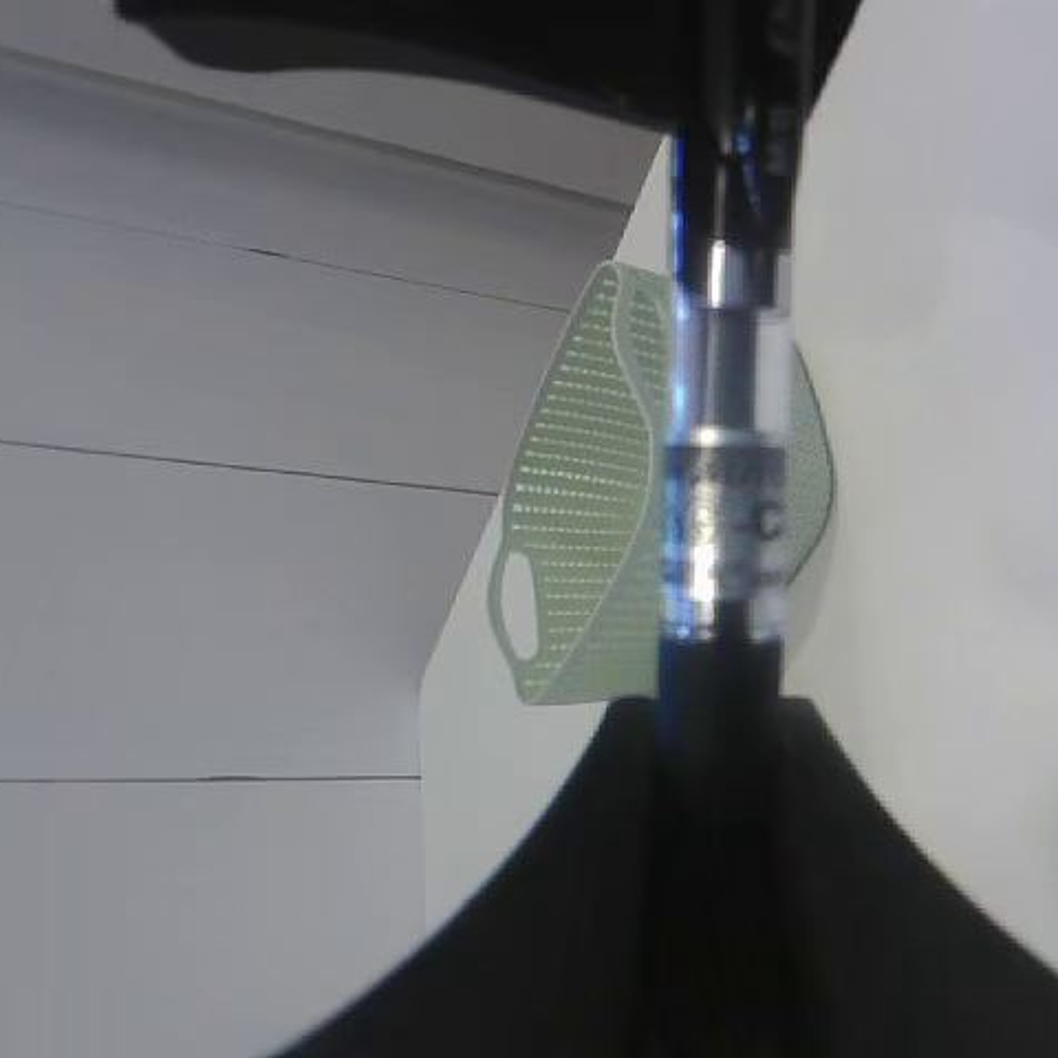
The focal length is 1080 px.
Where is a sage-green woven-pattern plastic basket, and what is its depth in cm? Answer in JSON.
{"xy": [585, 483], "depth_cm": 60.8}
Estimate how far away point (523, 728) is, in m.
0.849
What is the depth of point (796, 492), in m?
0.450
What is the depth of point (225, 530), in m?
1.219
